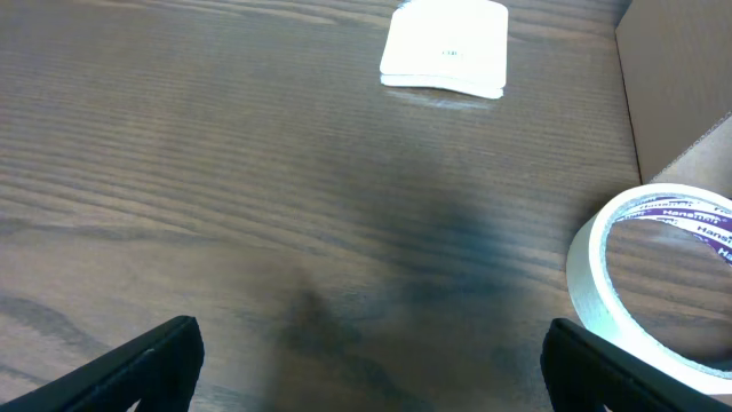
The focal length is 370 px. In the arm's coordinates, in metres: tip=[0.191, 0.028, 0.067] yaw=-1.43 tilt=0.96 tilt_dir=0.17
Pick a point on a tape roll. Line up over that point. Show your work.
Tape roll: pixel (684, 206)
Where the gripper would land: (371, 368)
Offset right in the image ≈ 0.151 m
Offset up in the image ≈ 0.070 m
Image right, in the arm's axes = (cos(yaw), sin(yaw)) = (cos(-1.43), sin(-1.43)) = (0.140, -0.990)
Image up, in the arm's axes = (-sin(yaw), cos(yaw)) = (0.990, 0.140)
Move = offset right * image right + offset up * image up = 0.151 * (0.140, -0.990) + 0.070 * (0.990, 0.140) = (0.090, -0.140) m
New position = tip + move = (0.191, 0.028) + (0.090, -0.140) = (0.281, -0.112) m
Length of the move = sqrt(0.090^2 + (-0.140)^2) = 0.166 m
Lined up before the move (within 0.02 m)? 0.166 >= 0.02, so no
